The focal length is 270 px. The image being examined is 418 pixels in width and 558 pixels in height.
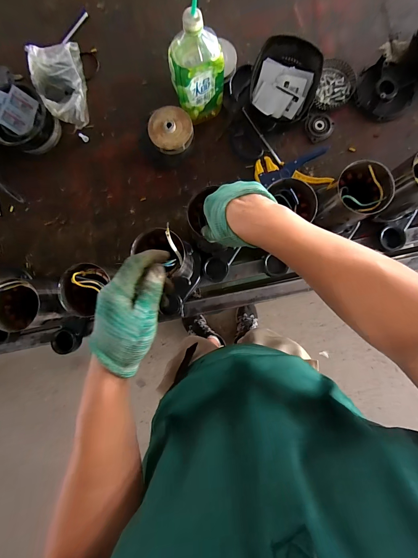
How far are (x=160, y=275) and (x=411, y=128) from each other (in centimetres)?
68.4

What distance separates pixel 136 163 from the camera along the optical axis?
0.63 metres

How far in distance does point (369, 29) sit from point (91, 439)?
37.66 inches

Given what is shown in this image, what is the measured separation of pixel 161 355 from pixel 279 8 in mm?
1372

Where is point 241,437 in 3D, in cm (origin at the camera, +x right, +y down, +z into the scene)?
(3.1, 15.3, 26.0)

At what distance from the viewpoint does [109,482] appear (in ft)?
1.00

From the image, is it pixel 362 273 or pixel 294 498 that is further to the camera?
pixel 362 273

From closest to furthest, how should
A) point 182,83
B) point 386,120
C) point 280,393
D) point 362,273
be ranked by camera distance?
point 362,273, point 280,393, point 182,83, point 386,120

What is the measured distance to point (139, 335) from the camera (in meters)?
0.30

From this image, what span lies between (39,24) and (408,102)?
90.4 centimetres

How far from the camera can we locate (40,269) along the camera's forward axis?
63.6 cm

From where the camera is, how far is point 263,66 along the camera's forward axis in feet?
1.88

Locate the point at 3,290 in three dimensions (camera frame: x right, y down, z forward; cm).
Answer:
(-37.4, 2.2, 49.0)

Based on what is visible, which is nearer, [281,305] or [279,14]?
[279,14]

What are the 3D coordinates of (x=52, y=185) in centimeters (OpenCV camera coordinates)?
(-37.3, -22.3, 64.3)

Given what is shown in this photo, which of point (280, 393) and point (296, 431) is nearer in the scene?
point (296, 431)

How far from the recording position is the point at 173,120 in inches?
21.76

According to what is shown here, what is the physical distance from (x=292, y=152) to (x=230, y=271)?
0.31 m

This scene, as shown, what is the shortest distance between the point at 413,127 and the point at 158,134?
574mm

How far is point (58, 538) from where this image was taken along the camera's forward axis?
28.6 cm

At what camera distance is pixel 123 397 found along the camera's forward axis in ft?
1.04

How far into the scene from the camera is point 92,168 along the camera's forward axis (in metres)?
0.63

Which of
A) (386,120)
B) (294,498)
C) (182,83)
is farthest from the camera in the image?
(386,120)
